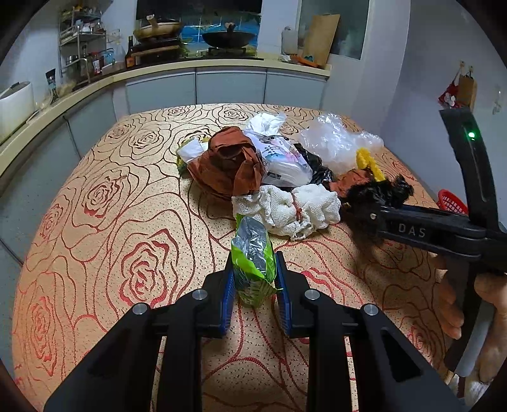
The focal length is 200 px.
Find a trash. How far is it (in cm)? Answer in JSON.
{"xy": [252, 254], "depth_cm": 9.2}
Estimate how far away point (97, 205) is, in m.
0.18
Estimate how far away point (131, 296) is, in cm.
12.1
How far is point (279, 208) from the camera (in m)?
0.16
